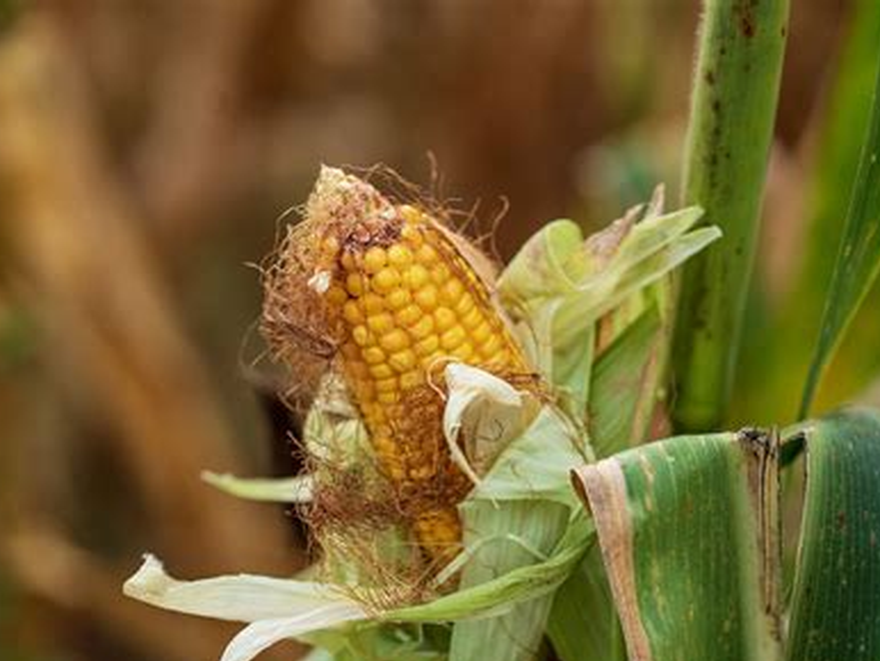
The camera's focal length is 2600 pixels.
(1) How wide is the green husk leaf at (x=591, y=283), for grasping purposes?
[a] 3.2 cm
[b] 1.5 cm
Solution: [a]
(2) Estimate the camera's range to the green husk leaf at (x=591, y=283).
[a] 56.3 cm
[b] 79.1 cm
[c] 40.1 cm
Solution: [b]
